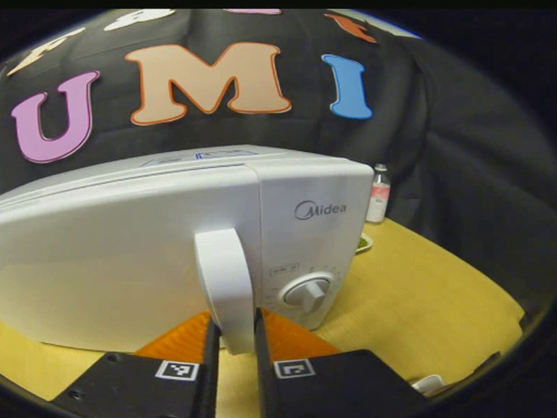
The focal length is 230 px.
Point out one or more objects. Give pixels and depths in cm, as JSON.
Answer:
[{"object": "wooden table", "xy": [417, 290], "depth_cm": 29.5}, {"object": "white microwave oven", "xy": [121, 253], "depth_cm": 9.4}, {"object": "vertical door handle", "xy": [225, 283], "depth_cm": 9.1}, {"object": "control knob", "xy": [305, 295], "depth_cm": 15.1}]

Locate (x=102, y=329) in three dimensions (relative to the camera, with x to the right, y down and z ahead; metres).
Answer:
(-0.138, 0.110, 0.115)

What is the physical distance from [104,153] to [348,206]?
0.49 meters

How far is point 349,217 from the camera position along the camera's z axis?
0.461 ft

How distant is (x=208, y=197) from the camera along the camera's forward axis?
100mm

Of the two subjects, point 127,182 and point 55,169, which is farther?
point 55,169

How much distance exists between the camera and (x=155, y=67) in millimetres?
330

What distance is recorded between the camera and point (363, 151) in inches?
21.88

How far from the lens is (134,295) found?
0.11 metres

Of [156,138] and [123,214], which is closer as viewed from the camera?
[123,214]

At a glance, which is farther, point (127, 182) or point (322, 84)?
point (322, 84)

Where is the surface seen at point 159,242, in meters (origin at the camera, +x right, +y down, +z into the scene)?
(-0.059, 0.018, 0.099)

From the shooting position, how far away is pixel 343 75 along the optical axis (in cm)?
47.2

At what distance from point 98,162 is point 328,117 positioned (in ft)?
1.80

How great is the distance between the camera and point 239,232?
113 mm

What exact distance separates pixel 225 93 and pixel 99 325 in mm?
494

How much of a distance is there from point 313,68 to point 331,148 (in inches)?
9.20

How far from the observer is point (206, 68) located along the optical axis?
0.38 m
